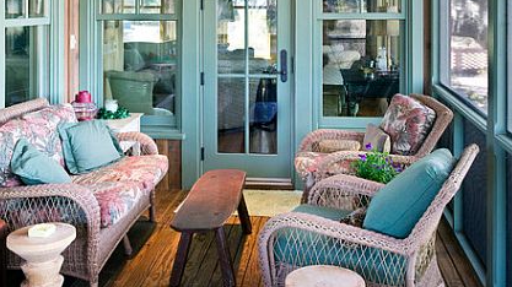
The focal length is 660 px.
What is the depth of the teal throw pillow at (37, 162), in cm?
349.6
